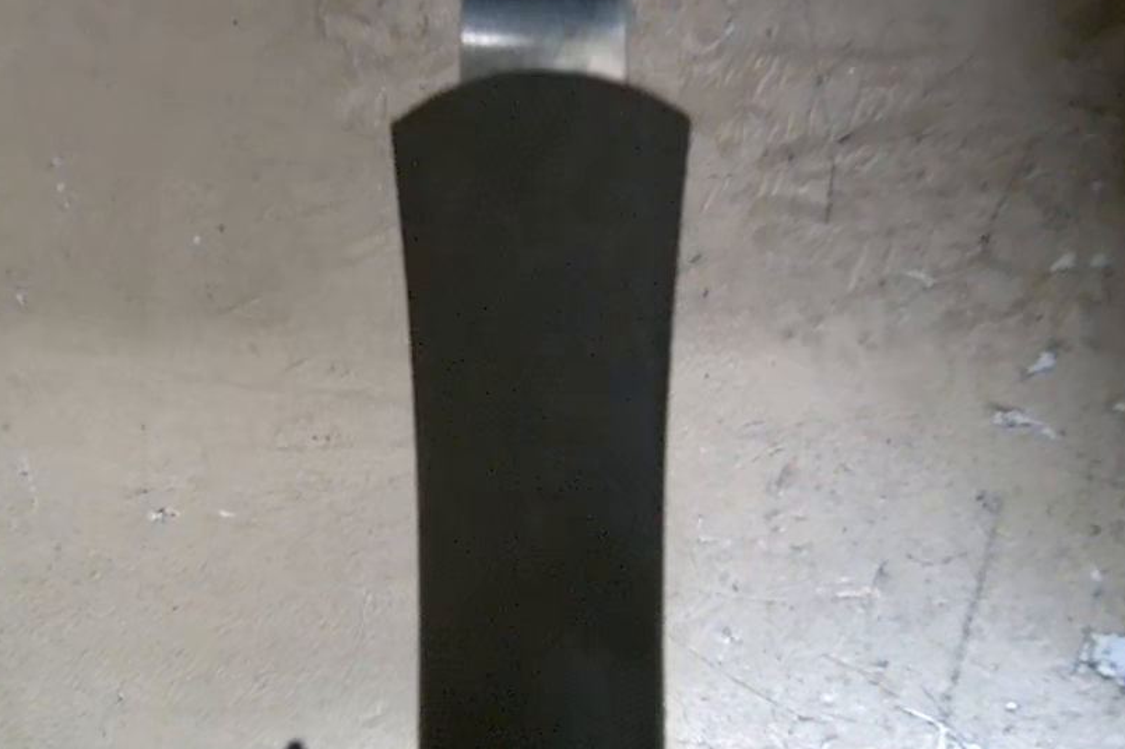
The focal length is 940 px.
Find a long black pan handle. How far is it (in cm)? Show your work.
Position in the image: (545, 405)
Endpoints: (418, 605), (664, 605)
Span in the image = 664 − 418 = 246 px
Real span ≈ 2.8 cm
Distance = focal length × real span ÷ span in the image = 940 × 2.8 ÷ 246 = 10.7 cm
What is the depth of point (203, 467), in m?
0.203
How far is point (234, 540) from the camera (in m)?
0.203
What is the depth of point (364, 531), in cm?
20.2
